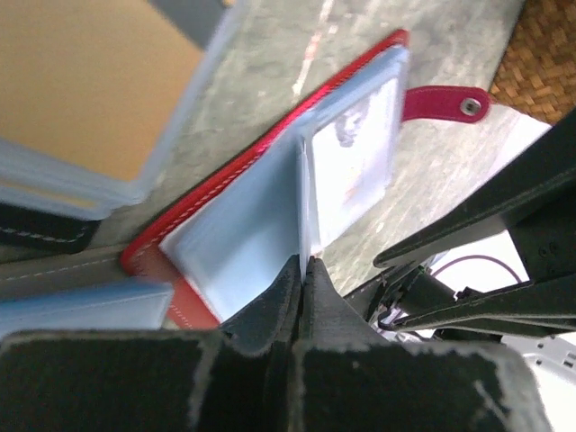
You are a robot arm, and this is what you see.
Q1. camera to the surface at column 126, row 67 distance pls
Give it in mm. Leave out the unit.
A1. 81

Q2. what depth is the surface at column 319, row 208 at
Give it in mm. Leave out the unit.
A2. 191

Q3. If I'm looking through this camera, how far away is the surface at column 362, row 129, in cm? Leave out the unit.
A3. 18.0

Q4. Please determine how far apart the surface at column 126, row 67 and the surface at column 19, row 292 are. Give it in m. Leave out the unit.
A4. 0.063

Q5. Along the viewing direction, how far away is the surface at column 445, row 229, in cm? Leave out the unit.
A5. 16.4

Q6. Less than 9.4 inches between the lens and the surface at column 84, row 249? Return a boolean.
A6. true

